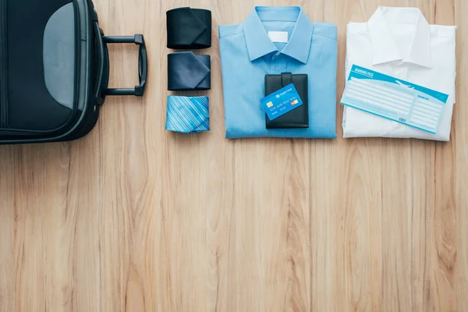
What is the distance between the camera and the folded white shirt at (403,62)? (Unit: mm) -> 1092 mm
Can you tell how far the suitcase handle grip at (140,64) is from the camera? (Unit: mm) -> 1114 mm
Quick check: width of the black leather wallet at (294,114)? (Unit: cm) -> 9.3 cm
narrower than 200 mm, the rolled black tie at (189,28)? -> Yes
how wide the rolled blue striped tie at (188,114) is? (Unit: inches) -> 3.6 in
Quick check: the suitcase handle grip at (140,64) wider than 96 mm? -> Yes
